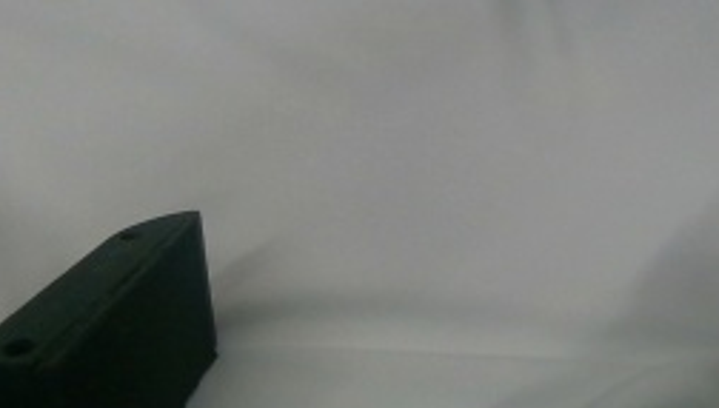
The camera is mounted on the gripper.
Operator: closer to camera: point (149, 9) or point (375, 223)?
Robot: Point (375, 223), it seems.
Operator: Judging from the image, how far is point (67, 52) from point (87, 175)? (in centimetres)
Robot: Roughly 4 centimeters in a straight line.
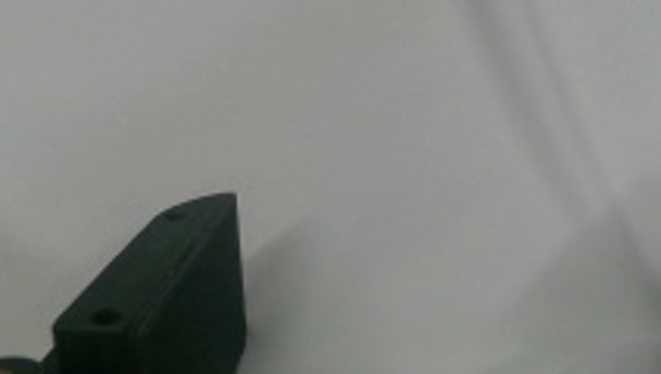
Operator: closer to camera: point (581, 316) or point (110, 85)?
Robot: Point (581, 316), it seems.
Operator: Judging from the image, how far is point (572, 254) from point (469, 291)? (in centimetres)
Robot: Roughly 2 centimeters in a straight line.
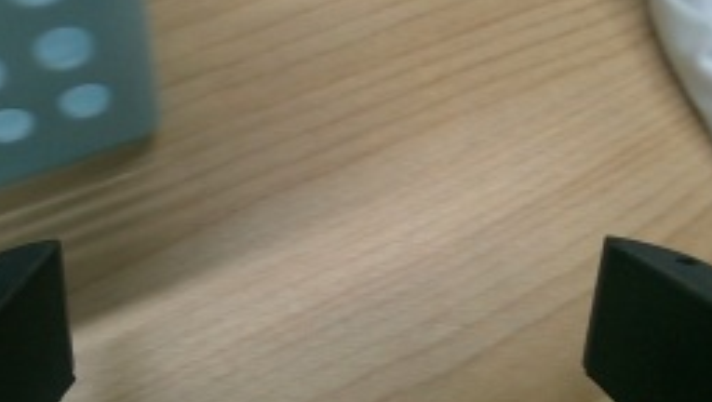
Operator: Judging from the image, how far is point (316, 233) from point (319, 90)? (in centimetres)
Robot: Roughly 4 centimeters in a straight line.
